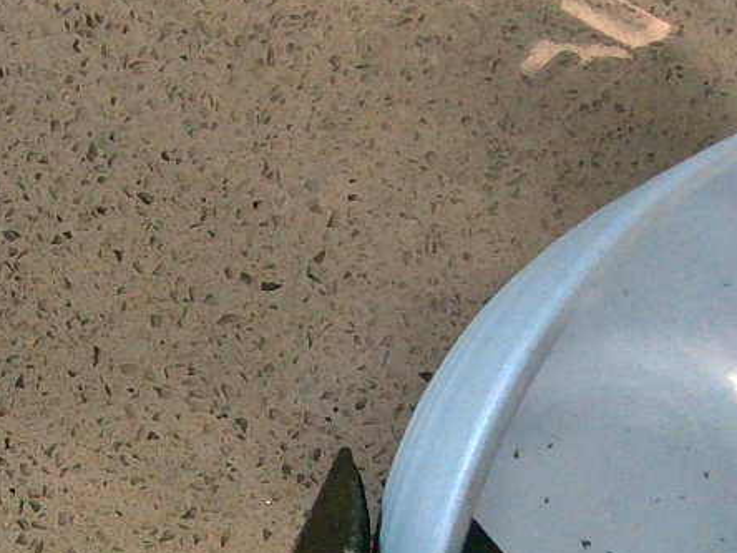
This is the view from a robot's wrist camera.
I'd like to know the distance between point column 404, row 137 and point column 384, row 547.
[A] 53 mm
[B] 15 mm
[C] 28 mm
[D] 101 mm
D
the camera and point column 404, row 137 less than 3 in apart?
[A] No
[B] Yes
A
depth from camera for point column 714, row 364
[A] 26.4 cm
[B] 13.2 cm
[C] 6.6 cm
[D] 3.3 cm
B
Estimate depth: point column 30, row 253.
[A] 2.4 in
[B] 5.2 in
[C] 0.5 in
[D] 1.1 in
B
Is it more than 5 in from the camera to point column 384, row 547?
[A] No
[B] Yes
A
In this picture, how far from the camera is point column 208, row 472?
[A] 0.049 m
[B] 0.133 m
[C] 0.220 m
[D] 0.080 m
B
